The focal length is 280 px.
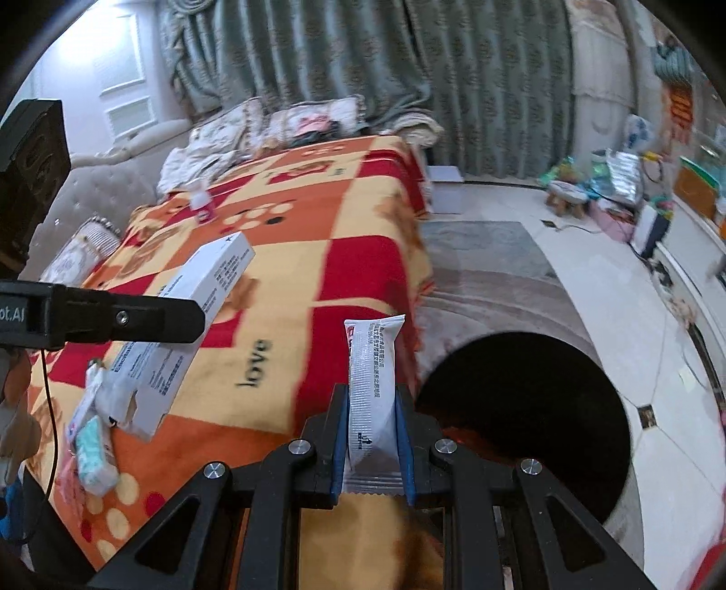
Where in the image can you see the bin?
(522, 413)

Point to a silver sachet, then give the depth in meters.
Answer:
(372, 381), 0.107 meters

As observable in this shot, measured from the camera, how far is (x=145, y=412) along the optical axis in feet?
0.261

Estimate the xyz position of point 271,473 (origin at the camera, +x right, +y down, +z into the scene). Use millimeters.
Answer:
(-24, 39, 62)

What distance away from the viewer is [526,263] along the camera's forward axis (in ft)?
3.359

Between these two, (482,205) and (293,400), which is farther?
(482,205)

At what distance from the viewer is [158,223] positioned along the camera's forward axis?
2.653 feet

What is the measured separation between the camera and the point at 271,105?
1442mm

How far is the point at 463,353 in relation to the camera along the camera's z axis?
0.759ft

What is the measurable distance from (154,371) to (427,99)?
1940mm

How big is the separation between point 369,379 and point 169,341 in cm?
8.1

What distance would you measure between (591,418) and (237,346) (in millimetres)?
347

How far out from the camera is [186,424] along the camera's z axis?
0.197 m

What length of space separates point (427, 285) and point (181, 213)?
72.7 centimetres

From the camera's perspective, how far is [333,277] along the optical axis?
30.1 centimetres

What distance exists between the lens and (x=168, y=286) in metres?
0.122

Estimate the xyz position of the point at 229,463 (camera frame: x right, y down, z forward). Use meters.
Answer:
(-0.100, 0.104, 0.171)

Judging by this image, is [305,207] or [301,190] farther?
[301,190]

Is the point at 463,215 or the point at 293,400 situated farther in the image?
the point at 463,215
